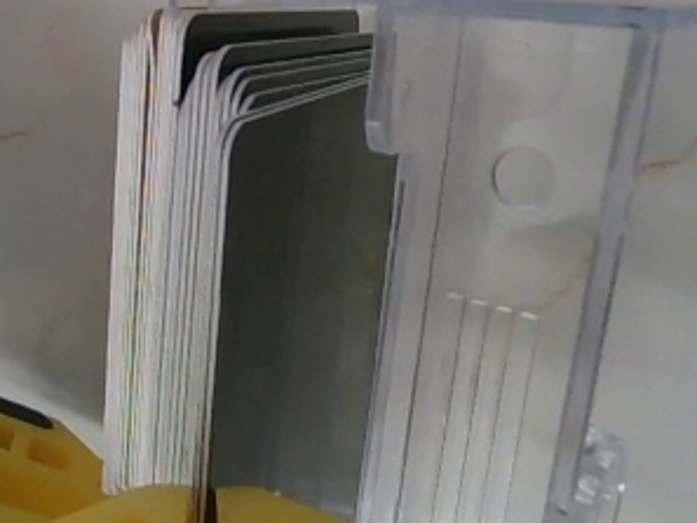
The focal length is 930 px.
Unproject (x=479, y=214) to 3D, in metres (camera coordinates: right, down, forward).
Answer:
(0.023, -0.009, 0.173)

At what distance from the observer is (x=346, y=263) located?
0.588 feet

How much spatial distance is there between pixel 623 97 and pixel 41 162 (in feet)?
0.473

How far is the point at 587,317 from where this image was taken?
175 mm

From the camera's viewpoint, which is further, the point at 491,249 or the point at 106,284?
the point at 106,284

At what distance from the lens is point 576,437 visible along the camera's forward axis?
180mm

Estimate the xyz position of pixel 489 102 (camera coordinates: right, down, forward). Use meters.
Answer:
(0.025, -0.029, 0.169)

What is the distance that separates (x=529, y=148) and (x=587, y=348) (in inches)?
1.48

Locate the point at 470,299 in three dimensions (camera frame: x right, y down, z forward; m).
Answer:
(0.022, 0.007, 0.177)

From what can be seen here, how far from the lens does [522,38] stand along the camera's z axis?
16.6 cm

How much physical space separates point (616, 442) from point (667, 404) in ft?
0.039

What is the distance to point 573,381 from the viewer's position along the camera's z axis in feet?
0.584

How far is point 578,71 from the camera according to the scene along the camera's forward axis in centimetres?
16.5

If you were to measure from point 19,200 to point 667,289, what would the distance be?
0.527ft

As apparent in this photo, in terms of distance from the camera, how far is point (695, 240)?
0.165 metres

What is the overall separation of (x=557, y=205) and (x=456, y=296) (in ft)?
0.081

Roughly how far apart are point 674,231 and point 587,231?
14 millimetres

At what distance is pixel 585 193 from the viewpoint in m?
0.169

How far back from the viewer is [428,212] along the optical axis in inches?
6.90
